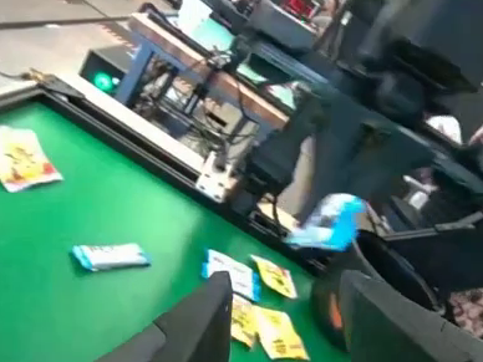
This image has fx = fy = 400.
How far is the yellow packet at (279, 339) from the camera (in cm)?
53.1
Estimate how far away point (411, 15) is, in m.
0.198
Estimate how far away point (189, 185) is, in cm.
68.2
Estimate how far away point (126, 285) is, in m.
0.449
